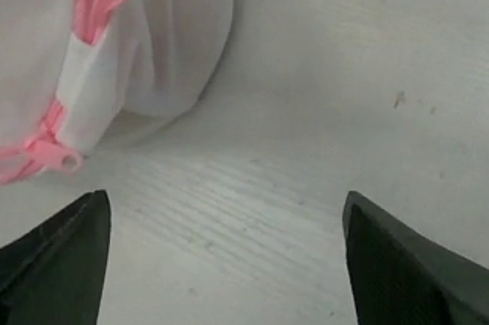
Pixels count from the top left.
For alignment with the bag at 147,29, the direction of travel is left.
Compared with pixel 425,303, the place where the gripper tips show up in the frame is higher.
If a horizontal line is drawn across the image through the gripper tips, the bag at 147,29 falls above it.
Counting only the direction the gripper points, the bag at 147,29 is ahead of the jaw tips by 0.085 m.
